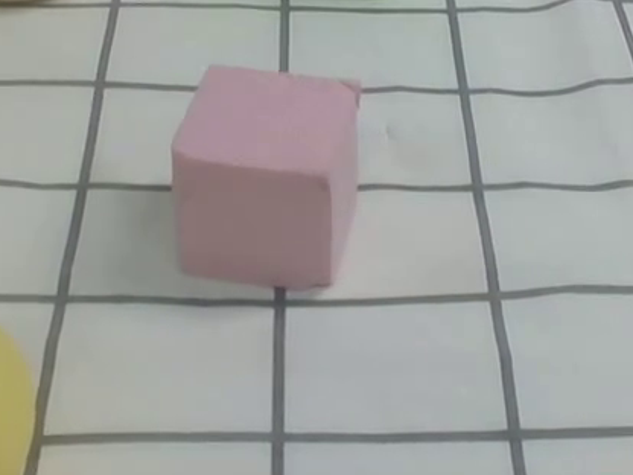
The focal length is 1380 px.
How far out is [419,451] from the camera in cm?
27.4

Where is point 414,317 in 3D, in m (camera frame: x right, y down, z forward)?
(0.022, 0.018, 0.303)

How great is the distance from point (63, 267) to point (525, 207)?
11.0 cm

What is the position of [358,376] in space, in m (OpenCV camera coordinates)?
(0.009, 0.029, 0.289)

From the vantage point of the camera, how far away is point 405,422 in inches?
11.01

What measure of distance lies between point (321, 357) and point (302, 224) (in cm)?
2.9

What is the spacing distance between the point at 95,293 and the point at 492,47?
139 millimetres

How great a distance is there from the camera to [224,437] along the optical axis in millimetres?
277

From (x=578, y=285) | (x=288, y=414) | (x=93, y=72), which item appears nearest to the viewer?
(x=288, y=414)

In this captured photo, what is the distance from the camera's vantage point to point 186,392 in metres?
0.286

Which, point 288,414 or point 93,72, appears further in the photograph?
point 93,72

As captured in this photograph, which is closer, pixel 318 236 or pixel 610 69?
pixel 318 236

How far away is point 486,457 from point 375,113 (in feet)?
0.388

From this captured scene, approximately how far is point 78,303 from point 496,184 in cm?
10.6

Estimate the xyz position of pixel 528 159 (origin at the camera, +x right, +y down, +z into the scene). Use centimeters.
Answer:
(5.3, -2.0, 34.5)

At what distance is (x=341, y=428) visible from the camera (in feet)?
0.913

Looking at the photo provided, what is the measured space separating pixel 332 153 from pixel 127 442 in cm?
7.4

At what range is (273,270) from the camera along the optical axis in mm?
307

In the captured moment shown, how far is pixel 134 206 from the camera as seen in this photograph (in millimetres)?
331

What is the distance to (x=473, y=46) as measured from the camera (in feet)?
1.261

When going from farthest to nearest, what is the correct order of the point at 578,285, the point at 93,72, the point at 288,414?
1. the point at 93,72
2. the point at 578,285
3. the point at 288,414

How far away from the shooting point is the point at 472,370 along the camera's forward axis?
291 mm

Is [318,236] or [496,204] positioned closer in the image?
[318,236]
